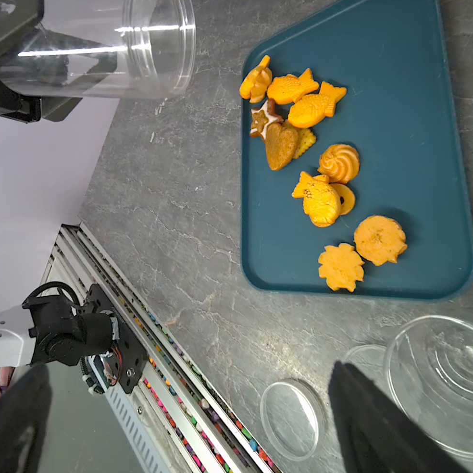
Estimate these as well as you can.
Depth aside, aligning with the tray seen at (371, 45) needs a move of 0.19 meters right and 0.07 meters up.
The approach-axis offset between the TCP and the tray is 0.32 meters.
